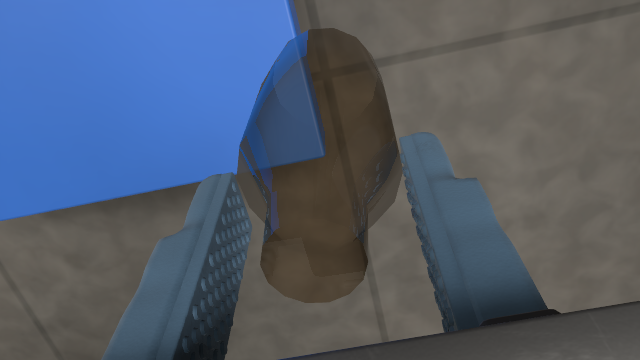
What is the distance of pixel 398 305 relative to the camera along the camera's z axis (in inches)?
30.06

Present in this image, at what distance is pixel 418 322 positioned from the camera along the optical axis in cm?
78.0

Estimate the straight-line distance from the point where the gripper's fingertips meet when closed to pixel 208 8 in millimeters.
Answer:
329

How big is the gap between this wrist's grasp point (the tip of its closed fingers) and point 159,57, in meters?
0.35

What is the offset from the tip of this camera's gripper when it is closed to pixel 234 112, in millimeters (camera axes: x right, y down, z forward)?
(-79, -63, 326)

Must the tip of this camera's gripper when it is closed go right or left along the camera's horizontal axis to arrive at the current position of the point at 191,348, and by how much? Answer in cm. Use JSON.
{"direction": "left", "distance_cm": 2.4}

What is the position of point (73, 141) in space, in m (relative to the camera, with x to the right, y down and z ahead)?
(-0.232, -0.036, 0.493)

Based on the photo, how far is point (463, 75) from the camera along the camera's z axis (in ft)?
1.95

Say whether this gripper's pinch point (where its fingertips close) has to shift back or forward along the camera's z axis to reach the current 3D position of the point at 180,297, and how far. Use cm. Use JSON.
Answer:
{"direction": "back", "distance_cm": 4.8}

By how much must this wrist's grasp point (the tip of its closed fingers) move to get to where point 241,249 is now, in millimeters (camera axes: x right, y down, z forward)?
(-22, 18, -10)

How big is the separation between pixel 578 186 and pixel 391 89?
10.93 inches

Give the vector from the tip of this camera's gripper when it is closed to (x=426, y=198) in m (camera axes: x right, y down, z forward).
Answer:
(0.023, 0.003, -0.038)

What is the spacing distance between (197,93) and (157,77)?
3.7cm

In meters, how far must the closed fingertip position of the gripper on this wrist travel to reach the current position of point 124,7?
0.35

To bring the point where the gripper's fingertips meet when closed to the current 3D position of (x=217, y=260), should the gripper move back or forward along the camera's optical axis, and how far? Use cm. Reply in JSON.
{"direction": "back", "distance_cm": 3.1}

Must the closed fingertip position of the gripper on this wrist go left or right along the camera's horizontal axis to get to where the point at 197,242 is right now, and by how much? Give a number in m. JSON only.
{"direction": "left", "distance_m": 0.029}

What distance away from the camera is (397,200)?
0.68 meters

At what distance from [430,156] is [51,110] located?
445 mm

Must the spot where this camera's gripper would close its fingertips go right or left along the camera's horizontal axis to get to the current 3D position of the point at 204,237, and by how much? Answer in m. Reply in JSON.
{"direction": "left", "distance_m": 0.028}

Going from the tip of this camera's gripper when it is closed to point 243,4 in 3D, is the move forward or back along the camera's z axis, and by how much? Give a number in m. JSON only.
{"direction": "forward", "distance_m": 0.280}
